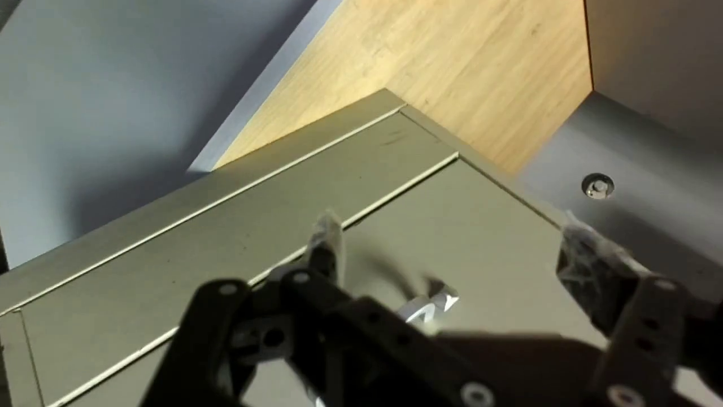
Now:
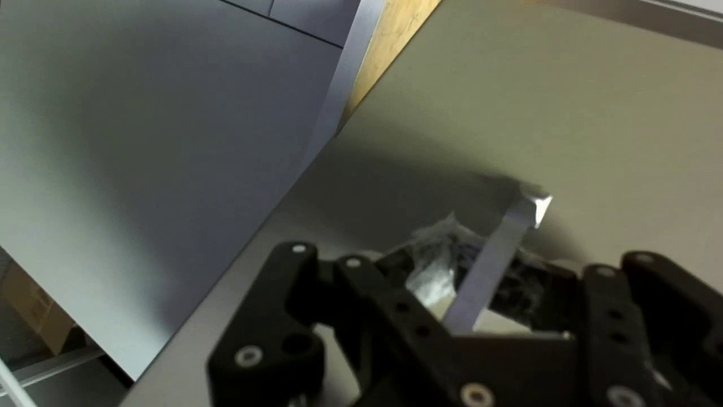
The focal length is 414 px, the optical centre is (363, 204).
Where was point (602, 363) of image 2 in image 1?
on the gripper
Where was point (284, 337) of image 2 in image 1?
on the gripper
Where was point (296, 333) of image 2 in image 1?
on the gripper
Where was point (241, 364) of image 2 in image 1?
on the gripper
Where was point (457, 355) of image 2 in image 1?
on the gripper
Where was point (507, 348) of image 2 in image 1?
on the gripper
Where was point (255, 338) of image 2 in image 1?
on the gripper
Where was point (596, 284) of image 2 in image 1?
on the gripper
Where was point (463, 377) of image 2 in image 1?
on the gripper
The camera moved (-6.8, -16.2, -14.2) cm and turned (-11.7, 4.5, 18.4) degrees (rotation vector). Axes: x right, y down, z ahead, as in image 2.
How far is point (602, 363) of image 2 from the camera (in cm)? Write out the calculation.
Same point in image 1: it moves with the camera, so can't triangulate
Depth by eye: about 7.7 cm
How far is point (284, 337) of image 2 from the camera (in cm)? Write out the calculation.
Same point in image 1: it moves with the camera, so can't triangulate
Depth by eye: about 9.1 cm
